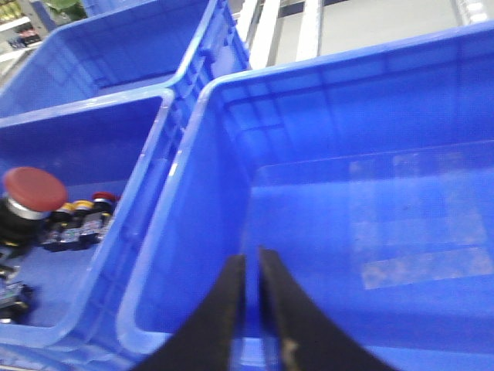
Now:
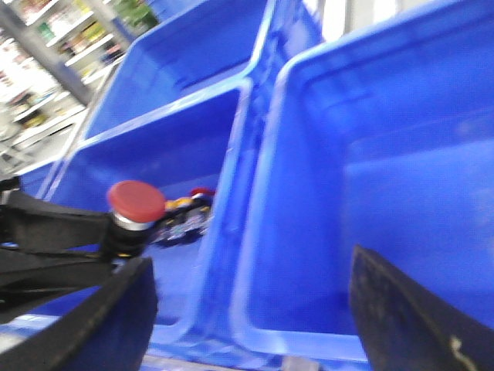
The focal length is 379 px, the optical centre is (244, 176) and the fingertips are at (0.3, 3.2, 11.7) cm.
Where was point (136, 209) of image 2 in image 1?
[34, 196]
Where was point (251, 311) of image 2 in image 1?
[139, 313]
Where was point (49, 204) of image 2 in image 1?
out of view
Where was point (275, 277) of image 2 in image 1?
[169, 284]
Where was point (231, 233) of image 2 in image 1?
[131, 237]
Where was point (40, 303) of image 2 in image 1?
out of view
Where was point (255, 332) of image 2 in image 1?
[140, 334]
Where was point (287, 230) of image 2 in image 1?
[187, 242]
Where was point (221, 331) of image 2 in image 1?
[104, 337]
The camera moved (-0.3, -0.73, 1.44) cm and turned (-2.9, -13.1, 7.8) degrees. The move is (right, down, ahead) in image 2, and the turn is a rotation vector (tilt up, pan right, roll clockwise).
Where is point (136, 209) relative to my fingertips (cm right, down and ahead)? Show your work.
Same point in image 1: (34, 196)
Lens distortion: small
Without the rotation = (34, 196) rotated by (2.9, 13.1, -7.8) degrees = (139, 196)
Disparity in y = 196 - 209 = -13 px
Pixels from centre = 196 - 176 = 20 px
Depth = (focal length * move down - pixels from centre * move ahead) / disparity = (379 * (-0.73) - 20 * 1.44) / (-13) = (-276.67 - 28.8) / (-13) = -305.47 / (-13) = 23.5 cm
Right of the camera = (x - centre x) * depth / focal length = (136 - 244) * 23.5 / 379 = -6.7 cm
Down from the camera = (y - centre y) * depth / focal length = (209 - 176) * 23.5 / 379 = 2.0 cm
From the fingertips = (right, down, depth) - fingertips = (-6.7, 2.0, 23.5) - (0.3, 3.2, 11.7) = (-7.0, -1.2, 11.8) cm
Would closing now pinch that exact spot? no
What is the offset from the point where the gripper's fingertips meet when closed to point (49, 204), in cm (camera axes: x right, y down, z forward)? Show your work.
Same point in image 1: out of view, so can't triangulate
Depth by eye ~ 27.4 cm
Right of the camera = (x - centre x) * depth / focal length = (49 - 244) * 27.4 / 379 = -14.1 cm
Down from the camera = (y - centre y) * depth / focal length = (204 - 176) * 27.4 / 379 = 2.0 cm
From the fingertips = (right, down, depth) - fingertips = (-14.1, 2.0, 27.4) - (0.3, 3.2, 11.7) = (-14.4, -1.2, 15.7) cm
Would closing now pinch that exact spot? no
